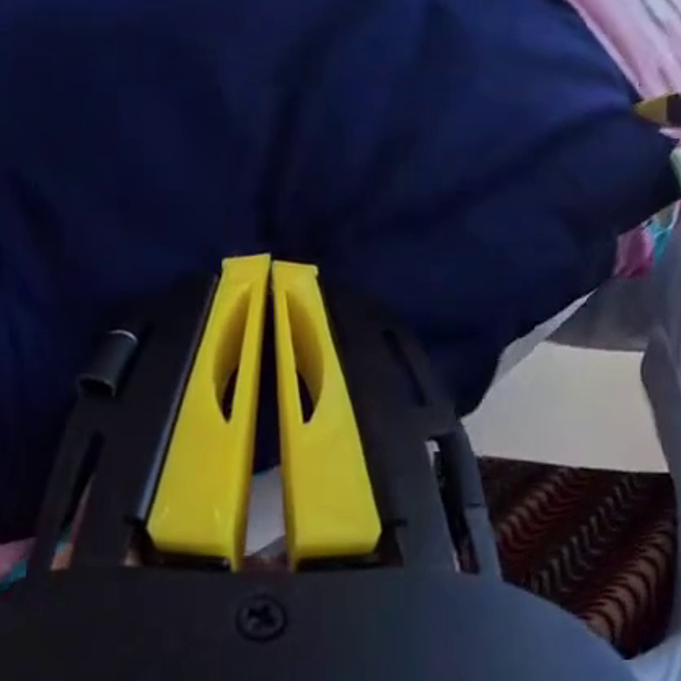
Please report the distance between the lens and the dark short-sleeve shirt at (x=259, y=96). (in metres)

0.189 metres

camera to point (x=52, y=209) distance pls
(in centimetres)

15.3 centimetres

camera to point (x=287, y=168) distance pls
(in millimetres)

193 millimetres

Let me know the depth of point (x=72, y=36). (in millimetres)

151 millimetres

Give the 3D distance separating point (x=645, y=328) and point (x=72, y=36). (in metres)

0.542 metres

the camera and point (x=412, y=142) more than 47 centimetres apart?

No

